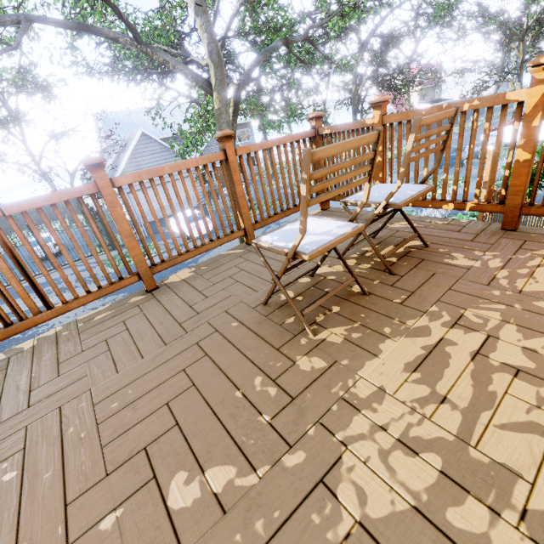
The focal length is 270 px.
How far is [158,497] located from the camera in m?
0.94

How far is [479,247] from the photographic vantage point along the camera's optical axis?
197 cm

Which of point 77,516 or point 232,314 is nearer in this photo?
point 77,516

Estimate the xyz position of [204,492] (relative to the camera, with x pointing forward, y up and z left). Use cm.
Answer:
(93, -75, 23)

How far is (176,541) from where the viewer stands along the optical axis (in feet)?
2.71

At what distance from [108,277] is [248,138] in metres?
34.5

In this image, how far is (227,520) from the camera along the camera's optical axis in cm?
85

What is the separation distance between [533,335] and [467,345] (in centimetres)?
29

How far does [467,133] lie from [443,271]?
43604 mm

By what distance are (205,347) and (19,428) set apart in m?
0.94

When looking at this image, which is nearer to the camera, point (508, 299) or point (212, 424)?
point (212, 424)

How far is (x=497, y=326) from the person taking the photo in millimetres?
1306

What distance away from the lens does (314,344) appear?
1.44m

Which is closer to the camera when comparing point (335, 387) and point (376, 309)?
point (335, 387)

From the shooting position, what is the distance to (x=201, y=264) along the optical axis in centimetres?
271

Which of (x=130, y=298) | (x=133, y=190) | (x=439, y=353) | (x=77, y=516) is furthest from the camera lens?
(x=130, y=298)

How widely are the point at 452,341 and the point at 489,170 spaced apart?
33.9 ft

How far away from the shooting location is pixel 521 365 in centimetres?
111

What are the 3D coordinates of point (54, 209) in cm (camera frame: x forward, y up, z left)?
(187, 43, 149)

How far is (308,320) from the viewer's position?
162 centimetres

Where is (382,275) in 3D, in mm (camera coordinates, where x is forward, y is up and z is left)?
(1892, -27, -771)

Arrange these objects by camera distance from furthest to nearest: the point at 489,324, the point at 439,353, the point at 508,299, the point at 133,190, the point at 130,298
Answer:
the point at 130,298 > the point at 133,190 > the point at 508,299 > the point at 489,324 > the point at 439,353

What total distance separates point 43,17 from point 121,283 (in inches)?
335
